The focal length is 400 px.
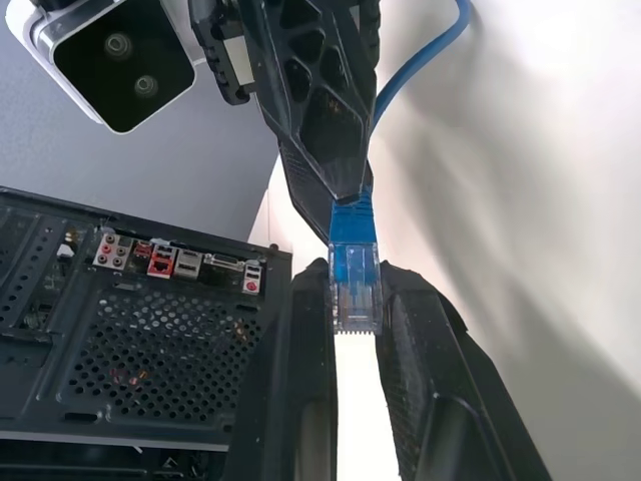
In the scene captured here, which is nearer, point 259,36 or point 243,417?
point 243,417

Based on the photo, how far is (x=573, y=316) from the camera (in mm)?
110

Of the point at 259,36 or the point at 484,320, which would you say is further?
the point at 484,320

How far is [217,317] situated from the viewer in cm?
32.4

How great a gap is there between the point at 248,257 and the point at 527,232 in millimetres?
277

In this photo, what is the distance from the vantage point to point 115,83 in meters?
0.128

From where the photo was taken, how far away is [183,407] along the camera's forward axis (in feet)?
0.897

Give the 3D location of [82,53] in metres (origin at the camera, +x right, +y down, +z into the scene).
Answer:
(-0.078, -0.062, 0.127)

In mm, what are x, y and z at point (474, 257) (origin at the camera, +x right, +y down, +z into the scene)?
(60, 6, 153)

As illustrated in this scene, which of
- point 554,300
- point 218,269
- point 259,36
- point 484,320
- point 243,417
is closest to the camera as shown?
point 243,417

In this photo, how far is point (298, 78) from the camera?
87 millimetres

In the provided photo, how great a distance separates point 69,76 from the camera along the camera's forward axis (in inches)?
4.93

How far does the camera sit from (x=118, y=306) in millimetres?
297

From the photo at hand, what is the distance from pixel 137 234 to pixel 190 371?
13.1cm

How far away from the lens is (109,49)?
0.399 feet

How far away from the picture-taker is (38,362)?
0.833 feet

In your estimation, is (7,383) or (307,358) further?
(7,383)

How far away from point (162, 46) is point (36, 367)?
0.754 feet

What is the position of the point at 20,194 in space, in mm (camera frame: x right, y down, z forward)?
(-247, -39, 320)

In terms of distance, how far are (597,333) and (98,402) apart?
0.277 meters

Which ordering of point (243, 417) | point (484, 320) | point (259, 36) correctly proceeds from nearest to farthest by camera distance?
point (243, 417)
point (259, 36)
point (484, 320)

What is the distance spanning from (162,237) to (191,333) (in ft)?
0.312

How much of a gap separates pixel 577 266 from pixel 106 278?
31.0cm
